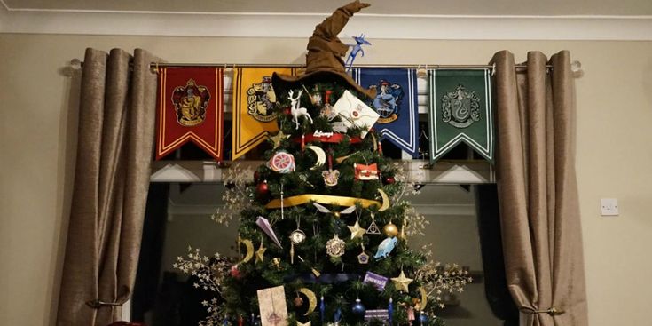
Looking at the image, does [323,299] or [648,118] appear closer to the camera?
[323,299]

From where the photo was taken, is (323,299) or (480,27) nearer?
(323,299)

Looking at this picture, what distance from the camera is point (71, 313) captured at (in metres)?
2.98

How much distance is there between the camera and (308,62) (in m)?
2.87

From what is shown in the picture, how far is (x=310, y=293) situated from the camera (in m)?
2.44

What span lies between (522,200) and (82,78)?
7.38ft

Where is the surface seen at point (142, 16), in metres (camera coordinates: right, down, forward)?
(-0.98, -0.78, 3.41)

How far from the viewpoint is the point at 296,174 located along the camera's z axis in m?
2.57

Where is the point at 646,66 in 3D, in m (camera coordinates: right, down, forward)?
(1.73, -0.52, 3.44)

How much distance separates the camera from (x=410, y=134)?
322 cm

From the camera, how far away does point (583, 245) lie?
3.26 meters

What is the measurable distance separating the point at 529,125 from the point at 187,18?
187 centimetres

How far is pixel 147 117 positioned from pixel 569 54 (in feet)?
7.19

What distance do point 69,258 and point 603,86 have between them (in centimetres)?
287

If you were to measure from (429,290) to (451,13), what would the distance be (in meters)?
1.46

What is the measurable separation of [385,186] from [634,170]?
154 centimetres

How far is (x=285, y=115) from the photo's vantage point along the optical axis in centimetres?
274

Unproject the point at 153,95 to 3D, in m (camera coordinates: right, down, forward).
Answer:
(-0.87, -0.34, 3.22)

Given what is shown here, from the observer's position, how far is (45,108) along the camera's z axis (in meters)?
3.34

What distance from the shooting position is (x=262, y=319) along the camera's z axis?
7.98 feet
